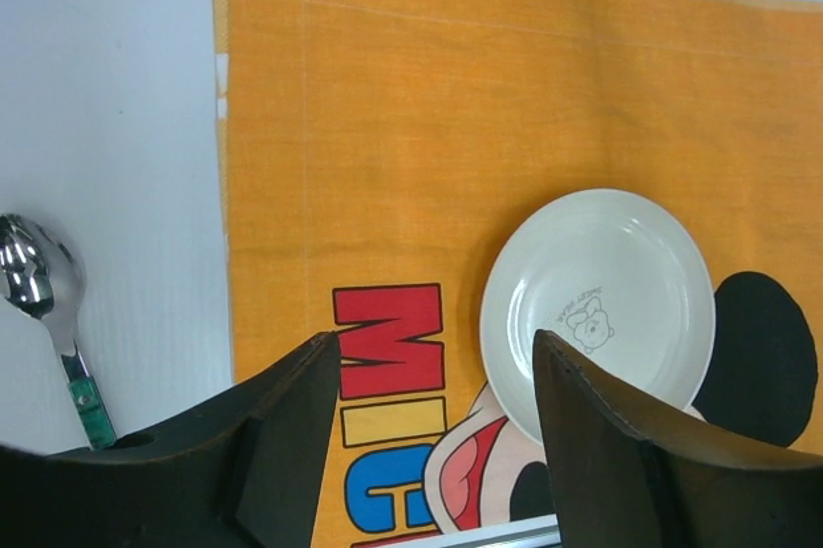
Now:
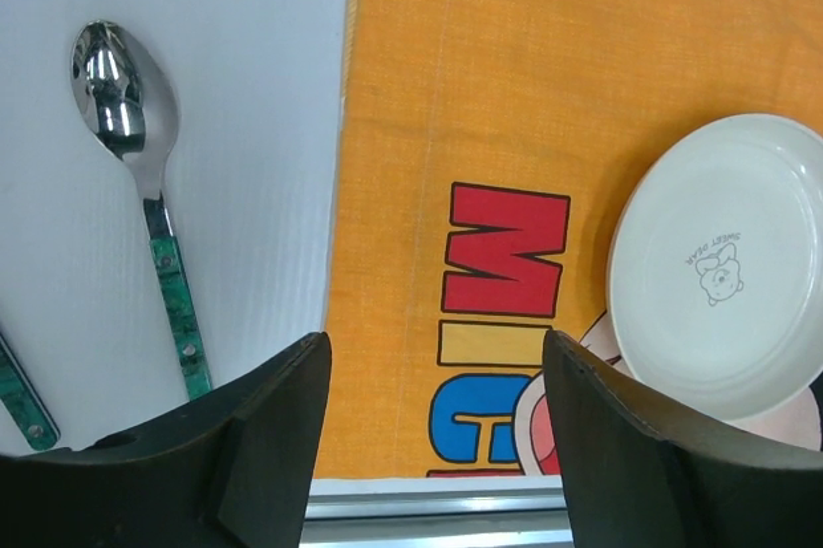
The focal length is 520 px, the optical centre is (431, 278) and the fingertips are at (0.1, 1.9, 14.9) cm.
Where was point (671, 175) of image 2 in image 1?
[526, 248]
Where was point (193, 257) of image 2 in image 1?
[110, 391]
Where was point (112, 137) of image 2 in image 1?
[25, 304]
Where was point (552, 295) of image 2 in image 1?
[439, 369]
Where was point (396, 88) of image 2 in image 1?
[270, 219]
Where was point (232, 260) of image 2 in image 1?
[146, 387]
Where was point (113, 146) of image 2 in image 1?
[27, 312]
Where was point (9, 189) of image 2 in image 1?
out of view
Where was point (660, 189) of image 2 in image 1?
[519, 261]
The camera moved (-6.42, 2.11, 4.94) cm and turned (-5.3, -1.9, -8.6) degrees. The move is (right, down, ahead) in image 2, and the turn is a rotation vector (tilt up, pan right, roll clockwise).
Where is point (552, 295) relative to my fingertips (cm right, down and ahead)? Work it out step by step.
Match in image 1: (439, 369)
Lens distortion: small
Corrected for the turn = (439, 369) rotated by (5.3, 1.9, 8.6) degrees = (446, 322)
Disparity in x = 446 - 552 = -106 px
Pixels from centre = 446 - 431 = 15 px
Depth = (focal length * move right - pixels from centre * move ahead) / disparity = (520 * (-6.42) - 15 * 4.94) / (-106) = (-3338.4 - 74.1) / (-106) = -3412.5 / (-106) = 32.2 cm
Right of the camera = (x - centre x) * depth / focal length = (552 - 431) * 32.2 / 520 = 7.5 cm
Down from the camera = (y - centre y) * depth / focal length = (295 - 278) * 32.2 / 520 = 1.1 cm
Offset = (right, down, depth) - fingertips = (7.5, 1.1, 32.2) - (0.1, 1.9, 14.9) = (7.4, -0.8, 17.3) cm
Would the fingertips close on that exact spot? no
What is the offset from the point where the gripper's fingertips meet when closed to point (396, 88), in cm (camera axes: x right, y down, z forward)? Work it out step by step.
Match in image 1: (270, 219)
Lens distortion: small
Corrected for the turn = (270, 219) rotated by (5.3, 1.9, 8.6) degrees = (300, 148)
Disparity in x = 300 - 396 = -96 px
Pixels from centre = 300 - 431 = -131 px
Depth = (focal length * move right - pixels from centre * move ahead) / disparity = (520 * (-6.42) - (-131) * 4.94) / (-96) = (-3338.4 - (-647.14)) / (-96) = -2691.26 / (-96) = 28.0 cm
Right of the camera = (x - centre x) * depth / focal length = (396 - 431) * 28.0 / 520 = -1.9 cm
Down from the camera = (y - centre y) * depth / focal length = (88 - 278) * 28.0 / 520 = -10.2 cm
Offset = (right, down, depth) - fingertips = (-1.9, -10.2, 28.0) - (0.1, 1.9, 14.9) = (-2.0, -12.1, 13.1) cm
Would the fingertips close on that exact spot? no
